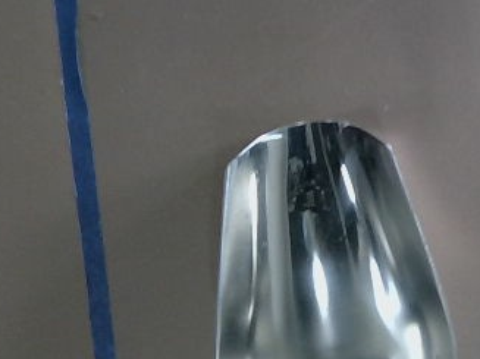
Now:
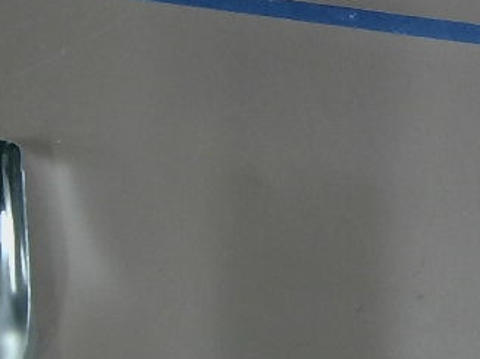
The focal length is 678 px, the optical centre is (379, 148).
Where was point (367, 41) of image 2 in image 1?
out of view
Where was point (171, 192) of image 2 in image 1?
out of view
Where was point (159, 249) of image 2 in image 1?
out of view
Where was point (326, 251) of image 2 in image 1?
out of view
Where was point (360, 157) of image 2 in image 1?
out of view
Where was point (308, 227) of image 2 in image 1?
out of view
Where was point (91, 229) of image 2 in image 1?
[446, 201]
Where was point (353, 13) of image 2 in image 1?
out of view
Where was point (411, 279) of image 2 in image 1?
out of view
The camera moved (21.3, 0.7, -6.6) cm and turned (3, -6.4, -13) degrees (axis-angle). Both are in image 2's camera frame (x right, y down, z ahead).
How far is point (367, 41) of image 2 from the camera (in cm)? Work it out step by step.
Same point in image 1: out of view, so can't triangulate
Estimated depth ≈ 35.2 cm
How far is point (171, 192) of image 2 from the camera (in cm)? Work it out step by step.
Same point in image 1: out of view, so can't triangulate
Estimated depth ≈ 36.6 cm
